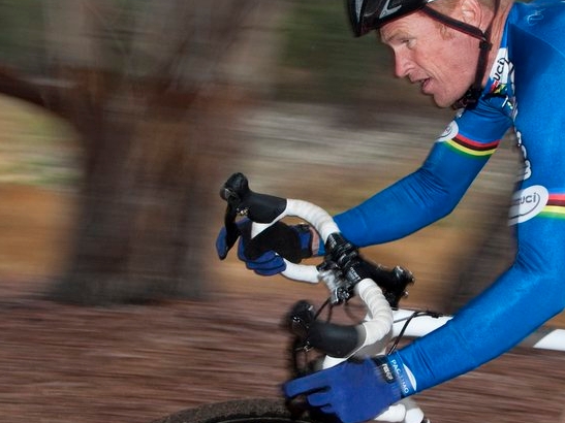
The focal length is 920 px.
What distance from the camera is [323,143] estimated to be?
341 inches

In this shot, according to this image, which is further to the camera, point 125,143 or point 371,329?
point 125,143

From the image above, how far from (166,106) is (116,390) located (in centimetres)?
183

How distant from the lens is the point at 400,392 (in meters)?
2.14

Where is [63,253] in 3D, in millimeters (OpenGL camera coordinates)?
(-1387, -271, -6108)

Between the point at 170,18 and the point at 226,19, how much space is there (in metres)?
0.33

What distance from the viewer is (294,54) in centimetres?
641

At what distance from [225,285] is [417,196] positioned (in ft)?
17.7

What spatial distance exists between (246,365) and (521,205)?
2.99 metres

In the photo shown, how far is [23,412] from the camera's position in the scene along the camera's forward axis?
419cm

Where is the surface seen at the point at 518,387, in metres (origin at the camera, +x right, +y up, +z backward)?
(1.26, -0.94, -4.81)

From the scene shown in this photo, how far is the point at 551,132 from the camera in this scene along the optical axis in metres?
2.15

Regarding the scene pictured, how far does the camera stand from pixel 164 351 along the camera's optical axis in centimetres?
506

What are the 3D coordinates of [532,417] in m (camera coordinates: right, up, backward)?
(1.23, -1.01, -4.39)

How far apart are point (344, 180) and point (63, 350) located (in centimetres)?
497

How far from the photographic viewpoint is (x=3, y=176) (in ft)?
38.0

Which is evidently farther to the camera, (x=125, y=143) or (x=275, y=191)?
(x=275, y=191)

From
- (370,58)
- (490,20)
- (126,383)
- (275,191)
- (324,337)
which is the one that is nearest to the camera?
(324,337)

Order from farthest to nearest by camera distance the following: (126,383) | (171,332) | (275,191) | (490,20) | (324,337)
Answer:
(275,191)
(171,332)
(126,383)
(490,20)
(324,337)

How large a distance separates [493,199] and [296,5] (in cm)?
177

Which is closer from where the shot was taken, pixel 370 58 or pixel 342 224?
pixel 342 224

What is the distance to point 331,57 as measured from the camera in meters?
6.46

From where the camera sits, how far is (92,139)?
5.80 m
